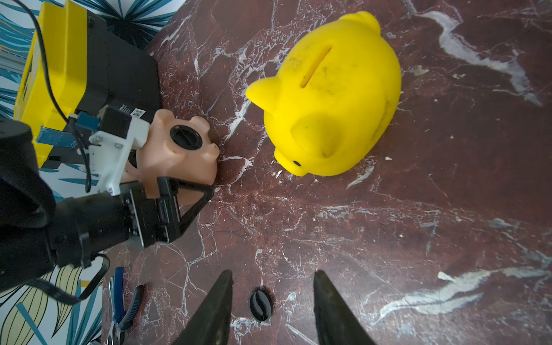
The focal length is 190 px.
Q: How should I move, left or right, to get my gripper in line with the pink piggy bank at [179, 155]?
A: left
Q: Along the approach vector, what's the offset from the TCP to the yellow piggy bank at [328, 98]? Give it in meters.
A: 0.071
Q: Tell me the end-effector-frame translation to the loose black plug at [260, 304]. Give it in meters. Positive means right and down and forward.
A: (-0.015, 0.170, 0.089)
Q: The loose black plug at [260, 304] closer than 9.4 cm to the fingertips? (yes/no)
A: no
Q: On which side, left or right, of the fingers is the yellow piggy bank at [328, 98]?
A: right
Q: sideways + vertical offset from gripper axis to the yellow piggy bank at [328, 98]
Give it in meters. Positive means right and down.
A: (0.036, -0.070)
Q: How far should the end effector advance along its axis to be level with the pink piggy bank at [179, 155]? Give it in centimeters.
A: 16.6
